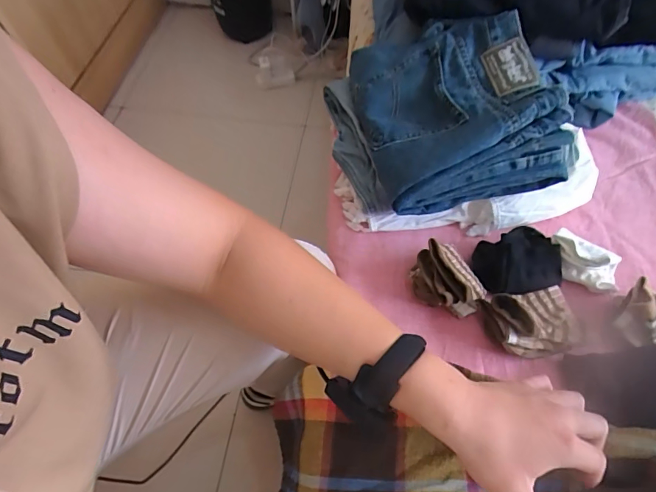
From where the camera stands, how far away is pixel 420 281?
1.564 ft

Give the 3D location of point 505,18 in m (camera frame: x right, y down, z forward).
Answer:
(0.240, -0.302, 0.567)

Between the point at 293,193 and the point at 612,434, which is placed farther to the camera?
the point at 293,193

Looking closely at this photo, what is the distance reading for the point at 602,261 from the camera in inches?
18.92

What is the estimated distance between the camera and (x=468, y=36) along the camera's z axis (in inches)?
22.96

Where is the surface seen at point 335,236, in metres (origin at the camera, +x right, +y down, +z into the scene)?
(0.013, -0.011, 0.584)

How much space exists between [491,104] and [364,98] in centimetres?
18.1

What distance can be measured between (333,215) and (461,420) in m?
0.355

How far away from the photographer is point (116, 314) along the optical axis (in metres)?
0.439

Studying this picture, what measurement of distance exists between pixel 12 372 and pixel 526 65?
0.616m

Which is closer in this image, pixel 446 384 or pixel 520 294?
pixel 446 384

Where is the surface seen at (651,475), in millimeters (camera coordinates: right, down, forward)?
(301, 213, 350)

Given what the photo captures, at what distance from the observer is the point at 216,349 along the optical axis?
1.453 feet

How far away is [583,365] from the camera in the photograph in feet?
1.455

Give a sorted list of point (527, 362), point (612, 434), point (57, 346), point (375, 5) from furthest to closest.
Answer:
point (375, 5) > point (527, 362) > point (612, 434) > point (57, 346)

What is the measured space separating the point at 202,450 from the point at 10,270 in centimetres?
77.9

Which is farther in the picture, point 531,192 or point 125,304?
point 531,192

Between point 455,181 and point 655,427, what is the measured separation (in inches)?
12.78

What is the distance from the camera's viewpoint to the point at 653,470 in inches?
13.80

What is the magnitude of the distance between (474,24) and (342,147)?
0.257 m

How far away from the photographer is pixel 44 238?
0.829 feet

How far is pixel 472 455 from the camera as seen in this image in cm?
31.4

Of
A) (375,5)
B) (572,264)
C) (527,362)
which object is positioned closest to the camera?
(527,362)
